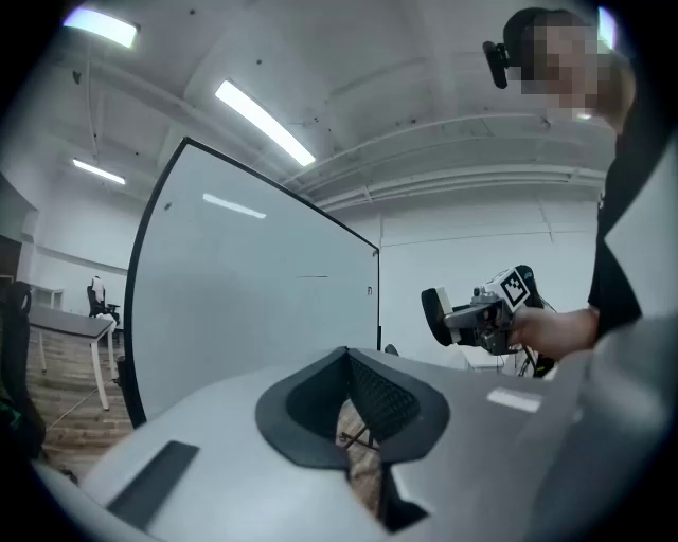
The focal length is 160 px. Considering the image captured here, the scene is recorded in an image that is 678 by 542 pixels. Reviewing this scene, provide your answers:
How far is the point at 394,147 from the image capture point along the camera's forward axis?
226.9 cm

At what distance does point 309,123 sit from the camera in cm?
197.5

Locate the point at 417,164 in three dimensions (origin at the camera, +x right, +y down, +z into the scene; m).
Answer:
(1.392, -1.916, 2.432)

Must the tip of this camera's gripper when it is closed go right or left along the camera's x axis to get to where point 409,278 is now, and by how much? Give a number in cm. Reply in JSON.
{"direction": "right", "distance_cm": 102.0}

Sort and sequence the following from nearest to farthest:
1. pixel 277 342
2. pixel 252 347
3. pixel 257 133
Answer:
1. pixel 252 347
2. pixel 277 342
3. pixel 257 133

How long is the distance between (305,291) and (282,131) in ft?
5.964

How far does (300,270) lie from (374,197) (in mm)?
2235

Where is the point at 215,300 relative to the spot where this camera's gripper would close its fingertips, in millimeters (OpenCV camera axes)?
(-339, 27, 245)

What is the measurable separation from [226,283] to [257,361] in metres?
0.256

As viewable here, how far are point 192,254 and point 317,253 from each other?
469 millimetres

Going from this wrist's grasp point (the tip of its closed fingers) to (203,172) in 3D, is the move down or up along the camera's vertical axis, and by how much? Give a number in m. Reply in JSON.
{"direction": "up", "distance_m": 0.336}

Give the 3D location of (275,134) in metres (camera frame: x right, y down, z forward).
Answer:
(-0.719, -1.494, 1.382)

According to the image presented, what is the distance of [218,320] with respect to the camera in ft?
1.160

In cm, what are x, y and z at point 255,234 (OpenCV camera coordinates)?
(-27.2, -11.4, 47.0)

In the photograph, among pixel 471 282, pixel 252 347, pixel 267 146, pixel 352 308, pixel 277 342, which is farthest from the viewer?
pixel 267 146

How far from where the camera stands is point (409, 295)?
7.315ft

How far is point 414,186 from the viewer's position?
201.7 centimetres

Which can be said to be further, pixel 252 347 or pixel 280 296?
pixel 280 296

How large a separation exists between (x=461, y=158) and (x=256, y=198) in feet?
10.878

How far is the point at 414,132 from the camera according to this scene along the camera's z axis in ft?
6.369

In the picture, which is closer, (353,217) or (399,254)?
(399,254)

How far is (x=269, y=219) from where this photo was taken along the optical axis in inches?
20.26

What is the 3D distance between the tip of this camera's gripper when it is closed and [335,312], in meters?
0.670

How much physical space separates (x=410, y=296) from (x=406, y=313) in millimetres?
255

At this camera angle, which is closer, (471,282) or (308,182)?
(471,282)

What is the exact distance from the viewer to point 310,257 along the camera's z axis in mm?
666

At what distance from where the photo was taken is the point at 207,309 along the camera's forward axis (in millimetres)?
334
